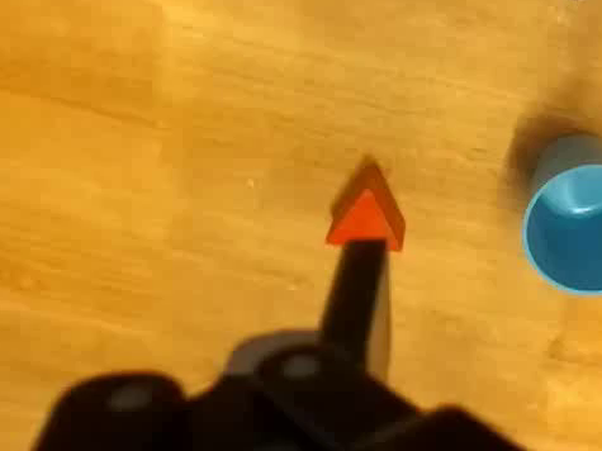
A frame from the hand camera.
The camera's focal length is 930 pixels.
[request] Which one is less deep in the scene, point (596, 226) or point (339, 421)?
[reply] point (339, 421)
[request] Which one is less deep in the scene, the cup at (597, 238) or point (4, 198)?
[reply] the cup at (597, 238)
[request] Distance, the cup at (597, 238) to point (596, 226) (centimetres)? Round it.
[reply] 1 centimetre
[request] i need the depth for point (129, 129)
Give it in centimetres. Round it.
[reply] 63 centimetres
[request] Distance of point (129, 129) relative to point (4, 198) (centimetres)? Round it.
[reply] 10 centimetres
